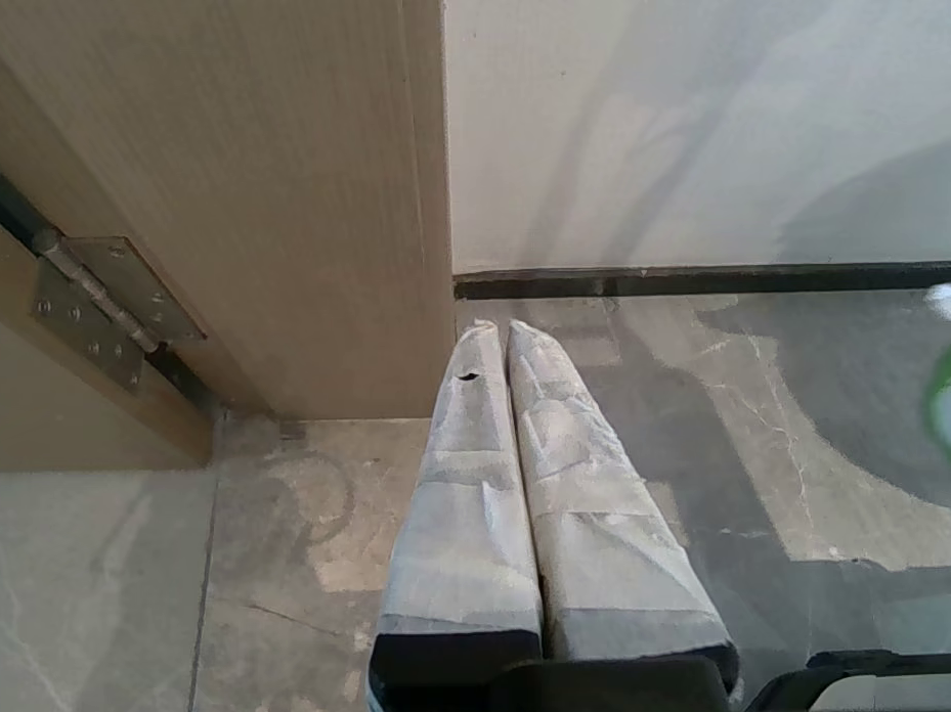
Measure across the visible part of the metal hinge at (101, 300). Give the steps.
True size ~ 7.6 cm
Opposite edges: (58, 336), (145, 265)
Apparent size = sqrt((145 - 58)**2 + (336 - 265)**2) = 112 px
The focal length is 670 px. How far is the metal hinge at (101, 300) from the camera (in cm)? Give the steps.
Distance = focal length * true size / apparent size = 670 * 7.6 / 112 = 45.5 cm
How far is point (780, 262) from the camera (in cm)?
75.8
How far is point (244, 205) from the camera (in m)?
0.383
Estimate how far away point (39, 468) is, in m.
0.687
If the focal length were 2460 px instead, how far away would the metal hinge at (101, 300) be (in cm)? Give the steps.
Distance = focal length * true size / apparent size = 2460 * 7.6 / 112 = 166.9 cm
